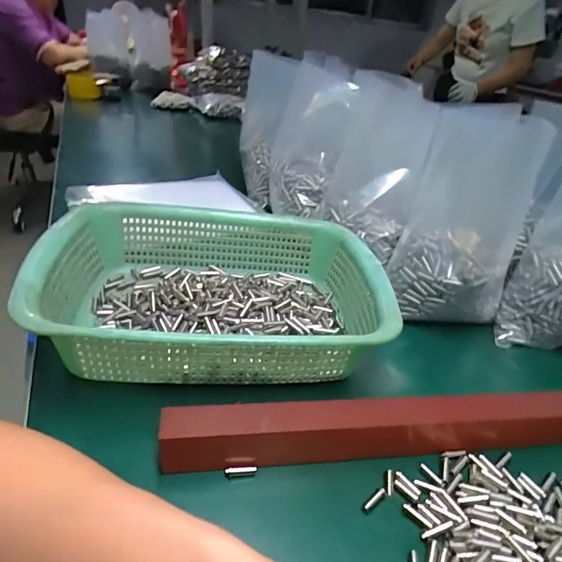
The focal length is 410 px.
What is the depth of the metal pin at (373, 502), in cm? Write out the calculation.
Endpoints: (384, 489), (363, 511)
Actual size ≈ 2.1 cm
Apparent size = √((384 − 363)² + (511 − 489)²) = 30 px
Distance = focal length × actual size / apparent size = 410 × 2.1 / 30 = 28.7 cm
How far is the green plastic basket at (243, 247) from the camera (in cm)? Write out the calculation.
Endpoints: (8, 296), (402, 319)
Actual size ≈ 37.3 cm
Apparent size = √((402 − 8)² + (319 − 296)²) = 395 px
Distance = focal length × actual size / apparent size = 410 × 37.3 / 395 = 38.7 cm
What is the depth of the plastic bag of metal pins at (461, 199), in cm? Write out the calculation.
Endpoints: (504, 104), (430, 321)
Actual size ≈ 25.0 cm
Apparent size = √((504 − 430)² + (321 − 104)²) = 229 px
Distance = focal length × actual size / apparent size = 410 × 25.0 / 229 = 44.8 cm
